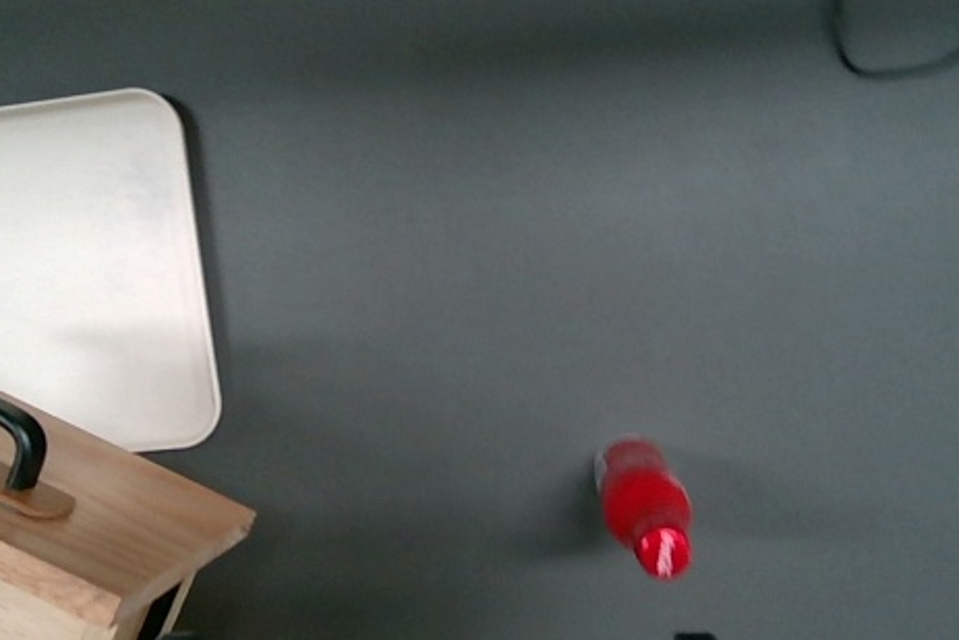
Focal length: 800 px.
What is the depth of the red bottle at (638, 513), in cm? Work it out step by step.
True size ≈ 4.7 cm
Edges: (612, 530), (680, 487)
Size in the image = √((680 - 612)² + (530 - 487)²) = 80 px
Distance from the camera = focal length × true size / size in the image = 800 × 4.7 / 80 = 47.0 cm
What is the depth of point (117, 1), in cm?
57.6
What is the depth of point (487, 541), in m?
0.612
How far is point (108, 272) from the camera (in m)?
0.602
